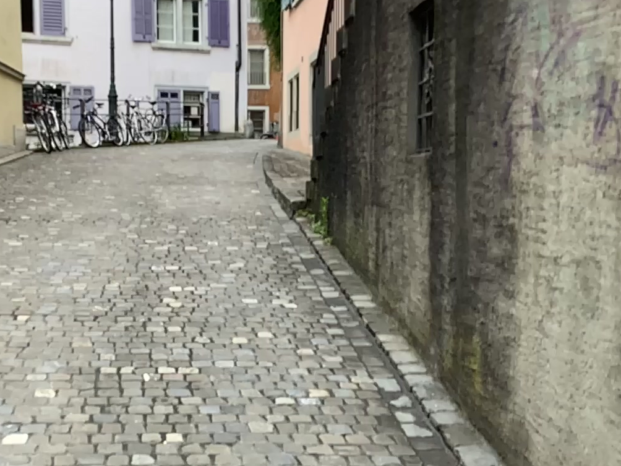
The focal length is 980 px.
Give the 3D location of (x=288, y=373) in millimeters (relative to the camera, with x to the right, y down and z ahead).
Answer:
(-105, 677, 4719)

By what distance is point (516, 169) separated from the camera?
3.51 meters

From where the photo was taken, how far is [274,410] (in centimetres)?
421

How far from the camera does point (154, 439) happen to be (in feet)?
12.5

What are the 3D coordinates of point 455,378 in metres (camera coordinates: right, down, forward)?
(0.61, 0.61, 4.23)

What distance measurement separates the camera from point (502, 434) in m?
3.64

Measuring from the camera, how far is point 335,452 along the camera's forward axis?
3815 millimetres

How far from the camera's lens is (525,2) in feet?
11.2

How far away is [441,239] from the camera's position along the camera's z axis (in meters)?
4.45

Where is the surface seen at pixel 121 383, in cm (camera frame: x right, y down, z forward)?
(-87, 70, 446)

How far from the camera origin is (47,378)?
4.47 m

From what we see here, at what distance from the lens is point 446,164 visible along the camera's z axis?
172 inches

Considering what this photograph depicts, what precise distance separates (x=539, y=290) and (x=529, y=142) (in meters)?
0.50
